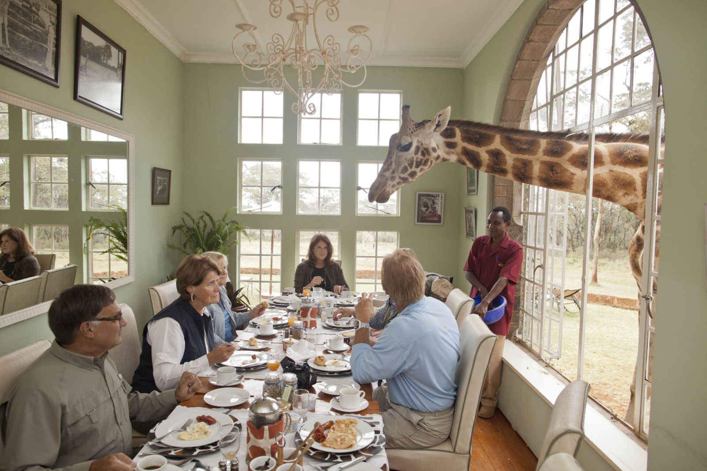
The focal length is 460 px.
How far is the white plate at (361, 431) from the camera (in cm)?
162.4
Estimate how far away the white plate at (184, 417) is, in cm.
163.7
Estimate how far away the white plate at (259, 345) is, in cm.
271.1
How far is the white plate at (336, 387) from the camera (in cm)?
210.5
